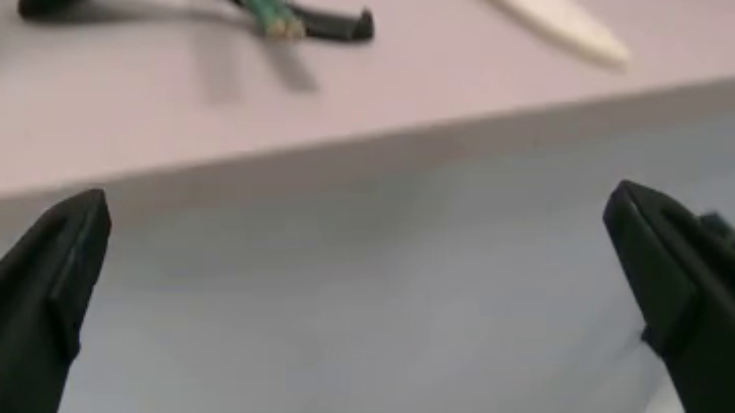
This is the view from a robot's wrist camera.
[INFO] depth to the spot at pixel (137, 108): 24.4 cm
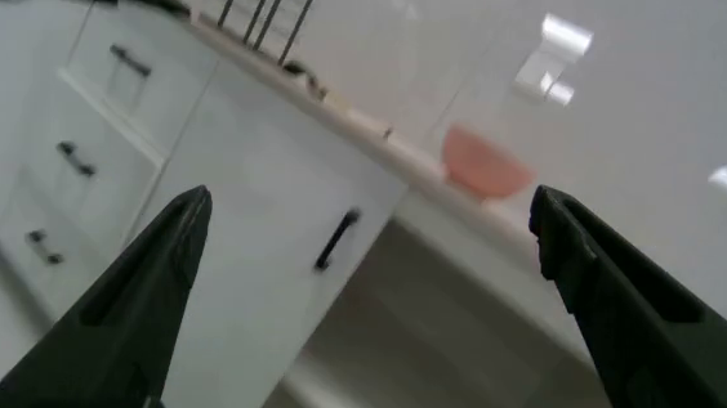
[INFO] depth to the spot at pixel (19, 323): 86.2 cm
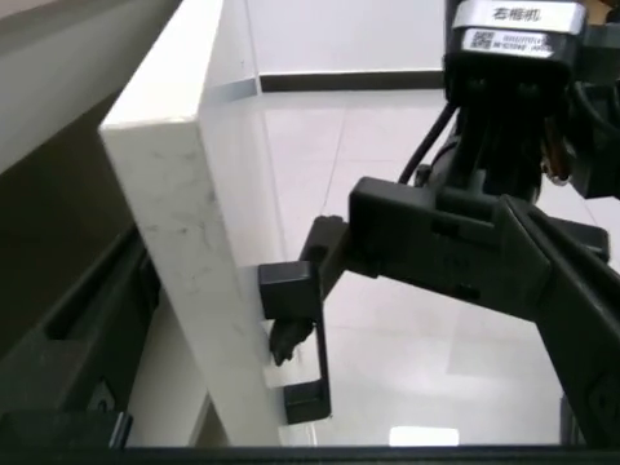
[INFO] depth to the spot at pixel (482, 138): 18.8 cm
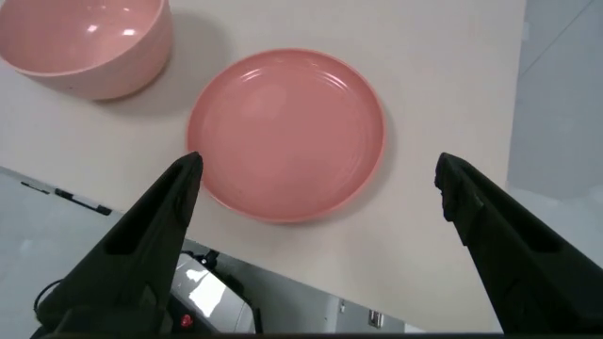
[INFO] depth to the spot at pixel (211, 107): 28.4 cm
